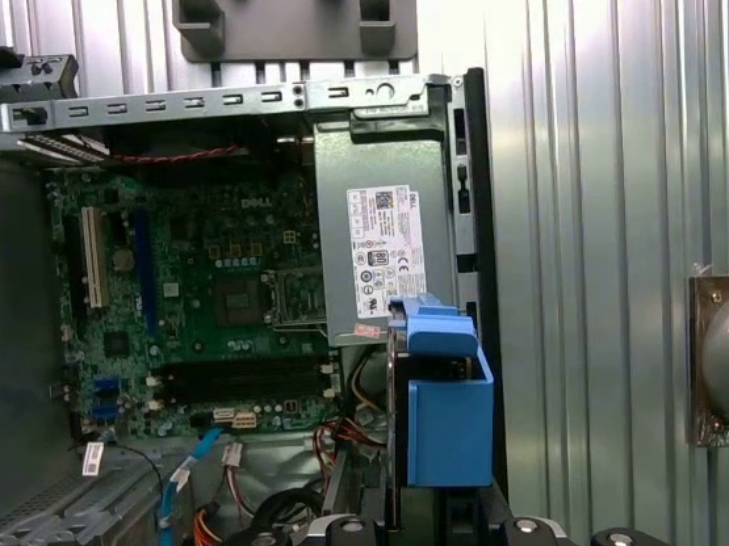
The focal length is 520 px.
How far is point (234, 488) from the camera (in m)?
0.448
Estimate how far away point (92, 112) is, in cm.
29.0
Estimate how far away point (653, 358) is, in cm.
47.6
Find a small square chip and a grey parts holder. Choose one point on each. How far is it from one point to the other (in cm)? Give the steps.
Small square chip: pixel (116, 341), depth: about 44.9 cm
Grey parts holder: pixel (233, 13), depth: about 45.1 cm
Gap in the image plane: about 30.5 cm
Depth gap = 45.1 - 44.9 = 0.2 cm
Straight-line distance = sqrt(gap in the image plane^2 + depth gap^2) = sqrt(30.5^2 + 0.2^2) = 30.5 cm
